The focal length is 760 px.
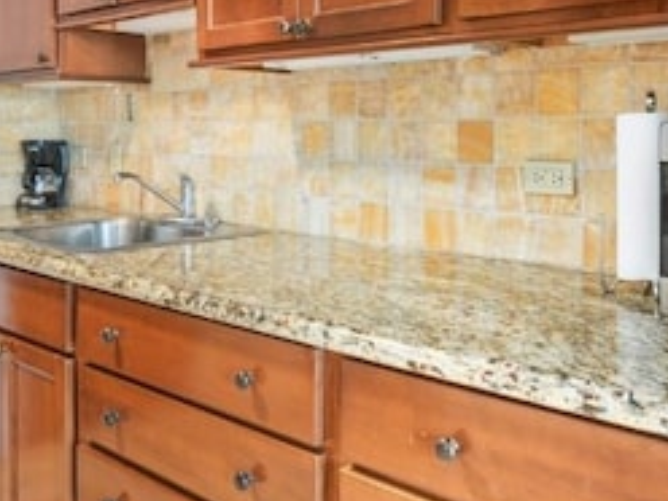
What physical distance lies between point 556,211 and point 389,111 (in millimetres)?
532

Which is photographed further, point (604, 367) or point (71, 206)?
point (71, 206)

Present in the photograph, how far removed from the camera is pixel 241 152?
2348 millimetres

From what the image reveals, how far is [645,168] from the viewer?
124 cm

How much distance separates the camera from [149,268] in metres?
1.66

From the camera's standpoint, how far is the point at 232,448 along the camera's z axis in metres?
1.44

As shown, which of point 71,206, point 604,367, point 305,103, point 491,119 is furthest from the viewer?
point 71,206

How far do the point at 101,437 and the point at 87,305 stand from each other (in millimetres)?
286

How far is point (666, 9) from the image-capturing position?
108 cm

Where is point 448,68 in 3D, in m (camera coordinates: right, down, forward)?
(0.28, -0.44, 1.77)

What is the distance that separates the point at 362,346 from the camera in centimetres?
118

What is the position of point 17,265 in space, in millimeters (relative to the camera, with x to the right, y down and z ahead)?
(-774, 25, 1937)

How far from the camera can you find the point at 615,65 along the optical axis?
1475 millimetres

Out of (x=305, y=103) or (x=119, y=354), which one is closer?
(x=119, y=354)

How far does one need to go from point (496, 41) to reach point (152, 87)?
1.60 metres

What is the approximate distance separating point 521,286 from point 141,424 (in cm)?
82

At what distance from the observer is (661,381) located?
931mm

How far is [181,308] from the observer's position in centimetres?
148

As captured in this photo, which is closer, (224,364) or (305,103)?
(224,364)

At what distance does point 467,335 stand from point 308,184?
1096mm

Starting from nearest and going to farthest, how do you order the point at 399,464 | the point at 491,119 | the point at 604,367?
1. the point at 604,367
2. the point at 399,464
3. the point at 491,119

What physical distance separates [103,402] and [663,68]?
1365mm

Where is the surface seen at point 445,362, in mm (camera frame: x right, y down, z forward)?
(158, 150, 1076)
